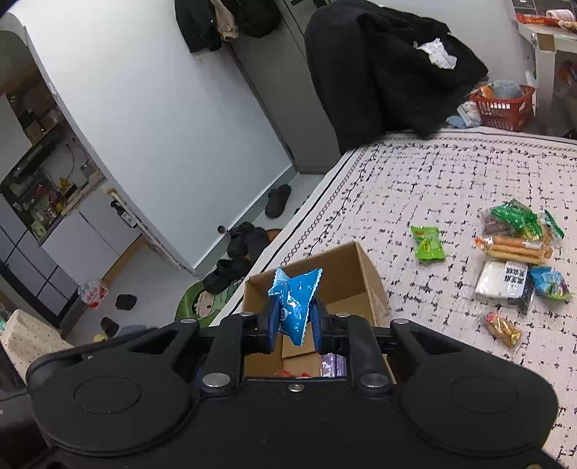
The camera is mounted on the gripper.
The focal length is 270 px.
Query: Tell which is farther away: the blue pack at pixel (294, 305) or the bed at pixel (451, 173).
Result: The bed sits farther back.
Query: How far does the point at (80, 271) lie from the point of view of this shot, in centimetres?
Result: I'd say 176.7 centimetres.
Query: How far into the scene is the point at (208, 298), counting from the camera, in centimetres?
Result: Roughly 120.3 centimetres from the viewpoint.
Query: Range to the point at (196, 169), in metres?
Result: The depth is 1.255 metres.
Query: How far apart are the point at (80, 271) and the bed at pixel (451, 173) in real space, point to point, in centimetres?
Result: Around 256.2 centimetres.
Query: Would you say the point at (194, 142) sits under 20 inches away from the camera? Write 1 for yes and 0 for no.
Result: 0
